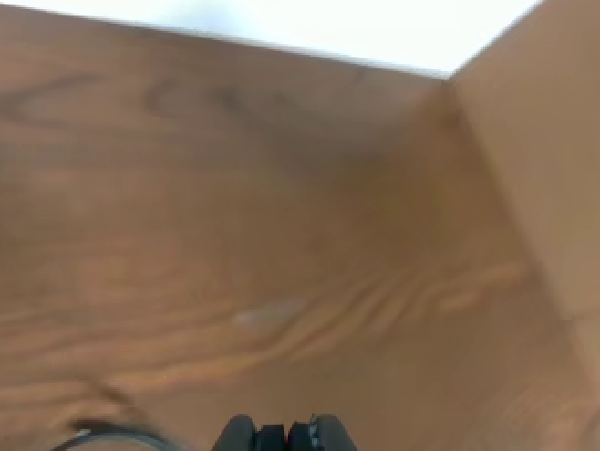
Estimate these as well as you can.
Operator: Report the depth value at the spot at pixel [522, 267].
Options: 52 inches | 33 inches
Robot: 33 inches
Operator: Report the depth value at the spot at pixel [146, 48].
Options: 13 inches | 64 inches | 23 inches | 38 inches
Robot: 23 inches
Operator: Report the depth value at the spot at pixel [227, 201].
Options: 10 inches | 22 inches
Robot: 22 inches
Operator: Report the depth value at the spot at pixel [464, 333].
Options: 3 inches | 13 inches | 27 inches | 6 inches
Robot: 27 inches
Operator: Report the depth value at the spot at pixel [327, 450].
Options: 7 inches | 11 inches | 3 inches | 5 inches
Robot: 3 inches
